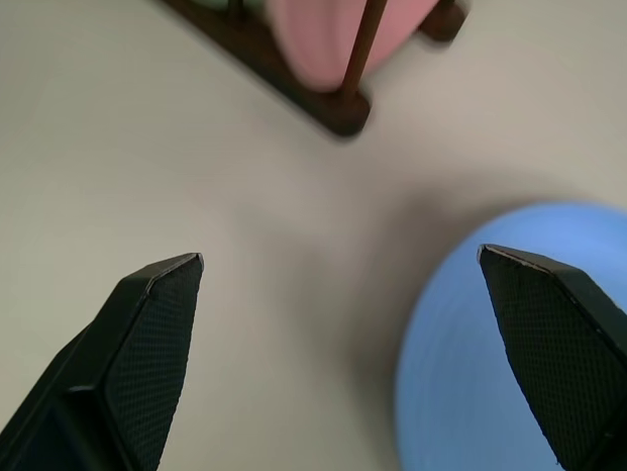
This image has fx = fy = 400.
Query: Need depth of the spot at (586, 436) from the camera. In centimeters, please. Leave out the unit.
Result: 6.5
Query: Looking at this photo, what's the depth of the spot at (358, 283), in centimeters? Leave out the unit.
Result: 18.7
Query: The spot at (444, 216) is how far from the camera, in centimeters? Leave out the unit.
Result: 20.6
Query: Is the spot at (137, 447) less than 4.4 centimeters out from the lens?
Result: no
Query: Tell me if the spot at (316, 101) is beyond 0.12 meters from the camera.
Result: yes
